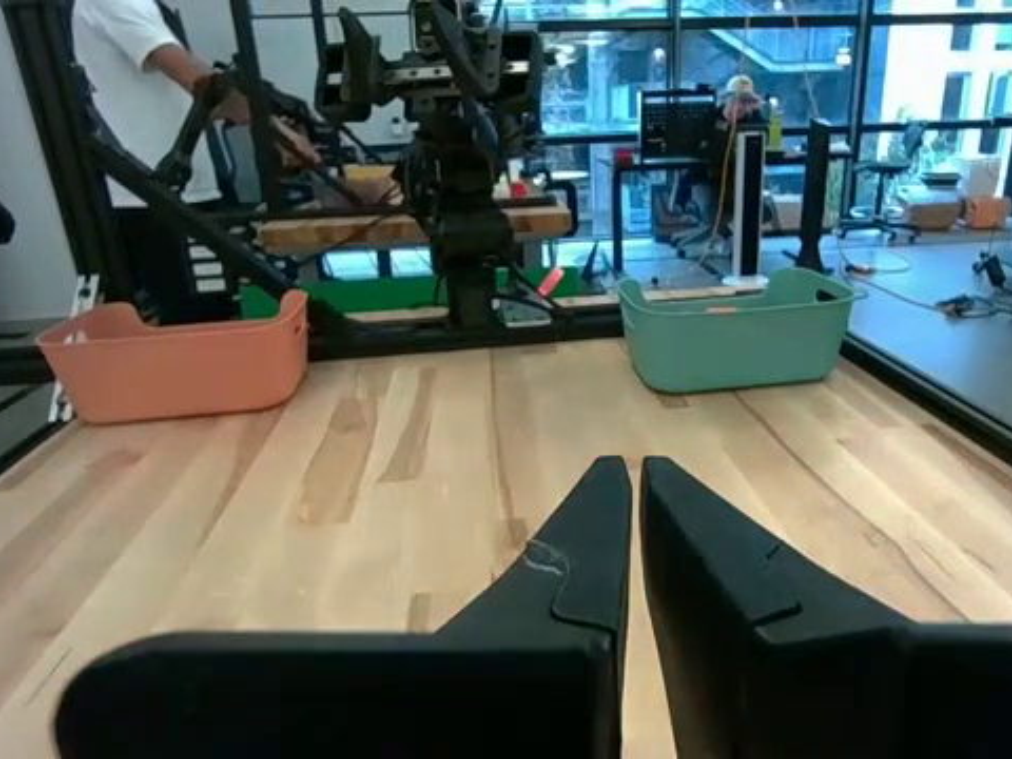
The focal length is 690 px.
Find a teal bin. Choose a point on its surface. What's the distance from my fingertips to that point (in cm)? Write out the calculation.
Where the fingertips would meet: at (647, 491), depth ≈ 10.9 cm
Teal bin: at (741, 340), depth ≈ 58.8 cm
Ahead = object depth − fingertip depth = 58.8 − 10.9 = 47.9 cm
Right of the fingertips ≈ 12.7 cm
Down from the fingertips ≈ -4.7 cm
Distance = √(ahead² + right² + down²) = √(47.9² + 12.7² + (-4.7)²) = 49.8 cm
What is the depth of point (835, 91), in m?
4.467
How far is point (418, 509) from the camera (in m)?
0.450
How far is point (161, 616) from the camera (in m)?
0.358
